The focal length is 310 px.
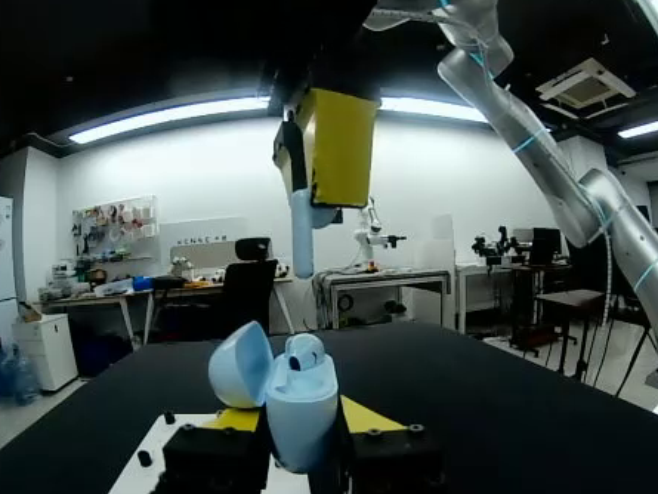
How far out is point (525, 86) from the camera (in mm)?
2940

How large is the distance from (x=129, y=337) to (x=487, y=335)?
12.024 feet

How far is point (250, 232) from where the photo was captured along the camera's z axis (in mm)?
3035

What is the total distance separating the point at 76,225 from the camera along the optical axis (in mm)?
2770

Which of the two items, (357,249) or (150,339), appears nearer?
(150,339)

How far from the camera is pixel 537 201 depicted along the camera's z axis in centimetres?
354.5

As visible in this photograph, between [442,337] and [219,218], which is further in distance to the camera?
[219,218]

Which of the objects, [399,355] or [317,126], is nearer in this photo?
[317,126]

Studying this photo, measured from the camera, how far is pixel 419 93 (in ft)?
9.688

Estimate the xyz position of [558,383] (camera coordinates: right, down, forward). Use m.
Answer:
(0.299, 0.162, 0.291)

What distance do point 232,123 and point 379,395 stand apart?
11.046 feet

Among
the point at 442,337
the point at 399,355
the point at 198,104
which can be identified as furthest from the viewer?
the point at 198,104

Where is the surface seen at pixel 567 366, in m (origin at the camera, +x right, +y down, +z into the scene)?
(1.996, 0.895, 1.879)

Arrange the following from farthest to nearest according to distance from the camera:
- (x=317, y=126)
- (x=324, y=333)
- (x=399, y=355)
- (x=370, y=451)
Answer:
(x=324, y=333)
(x=399, y=355)
(x=317, y=126)
(x=370, y=451)

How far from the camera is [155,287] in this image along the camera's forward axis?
2.323 m

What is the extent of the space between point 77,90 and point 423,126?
3965mm

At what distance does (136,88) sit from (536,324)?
16.566 feet

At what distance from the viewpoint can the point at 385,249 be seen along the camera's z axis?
316.9 centimetres

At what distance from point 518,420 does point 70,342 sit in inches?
123.49

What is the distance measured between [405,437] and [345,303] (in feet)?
9.110

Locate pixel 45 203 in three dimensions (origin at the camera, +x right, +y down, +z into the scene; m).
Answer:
(-3.319, -0.652, 2.530)

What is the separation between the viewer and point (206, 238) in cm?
297.4

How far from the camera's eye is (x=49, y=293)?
2195mm
